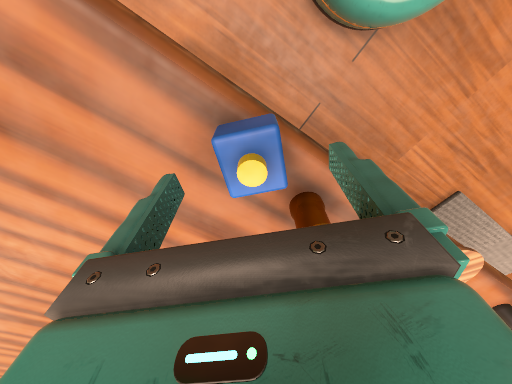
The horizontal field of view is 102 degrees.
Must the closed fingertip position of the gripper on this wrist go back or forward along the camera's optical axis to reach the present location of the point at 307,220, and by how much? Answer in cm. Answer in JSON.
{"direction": "forward", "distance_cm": 3.2}

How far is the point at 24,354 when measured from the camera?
0.050 metres

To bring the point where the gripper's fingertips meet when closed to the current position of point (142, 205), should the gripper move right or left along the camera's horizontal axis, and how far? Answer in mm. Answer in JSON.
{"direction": "left", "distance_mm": 63}

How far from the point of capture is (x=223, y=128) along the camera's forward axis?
159 millimetres

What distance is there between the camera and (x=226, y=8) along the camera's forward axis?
0.704 meters

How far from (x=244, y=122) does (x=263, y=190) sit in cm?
5.6

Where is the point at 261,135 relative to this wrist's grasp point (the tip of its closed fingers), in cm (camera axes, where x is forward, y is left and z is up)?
(-0.8, -0.7, 2.3)

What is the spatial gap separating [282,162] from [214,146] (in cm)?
5.1

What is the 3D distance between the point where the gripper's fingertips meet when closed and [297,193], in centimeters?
8.0

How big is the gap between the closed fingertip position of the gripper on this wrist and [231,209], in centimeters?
8.4

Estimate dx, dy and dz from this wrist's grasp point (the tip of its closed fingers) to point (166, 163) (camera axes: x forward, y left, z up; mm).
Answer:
(41, 80, 11)

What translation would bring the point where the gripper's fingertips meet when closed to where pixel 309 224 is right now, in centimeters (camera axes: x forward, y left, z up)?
(2.7, -5.0, -4.4)

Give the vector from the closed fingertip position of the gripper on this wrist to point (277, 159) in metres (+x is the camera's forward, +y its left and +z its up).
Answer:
(0.002, -0.019, 0.008)

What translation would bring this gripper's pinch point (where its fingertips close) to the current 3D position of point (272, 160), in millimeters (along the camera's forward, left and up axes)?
(2, -16, 8)

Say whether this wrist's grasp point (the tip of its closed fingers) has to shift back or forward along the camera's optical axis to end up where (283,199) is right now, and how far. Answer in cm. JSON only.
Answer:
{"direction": "forward", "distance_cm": 6.7}

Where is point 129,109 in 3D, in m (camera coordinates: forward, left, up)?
(0.165, 0.101, 0.066)

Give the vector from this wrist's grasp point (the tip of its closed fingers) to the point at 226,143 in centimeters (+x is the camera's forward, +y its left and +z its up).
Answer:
(-0.6, 1.8, 1.9)

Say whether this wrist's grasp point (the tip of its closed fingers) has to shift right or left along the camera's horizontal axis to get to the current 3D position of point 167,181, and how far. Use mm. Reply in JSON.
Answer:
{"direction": "left", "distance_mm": 58}

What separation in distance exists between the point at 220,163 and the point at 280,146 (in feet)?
0.152

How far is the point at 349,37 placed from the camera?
75.5cm
